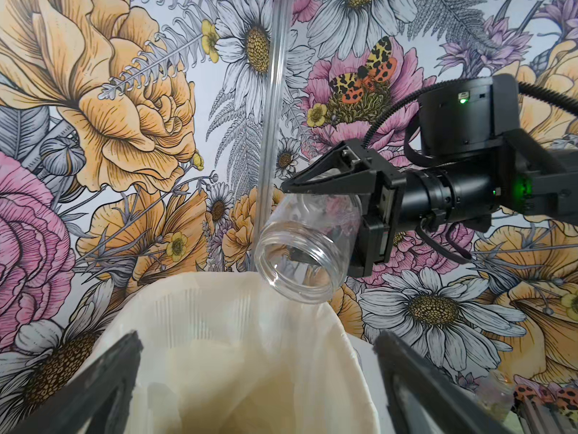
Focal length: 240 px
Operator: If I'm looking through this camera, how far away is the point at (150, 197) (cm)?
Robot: Maybe 43.3 cm.
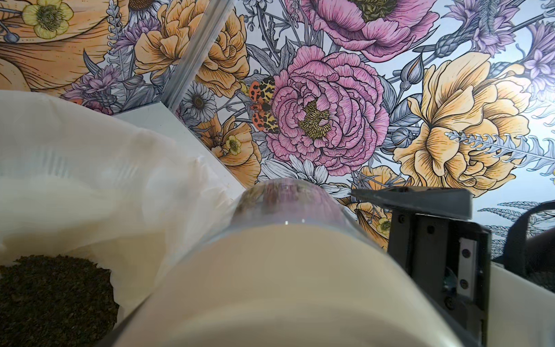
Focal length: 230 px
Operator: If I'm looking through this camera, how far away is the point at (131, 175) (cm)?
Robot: Maybe 29.3 cm.
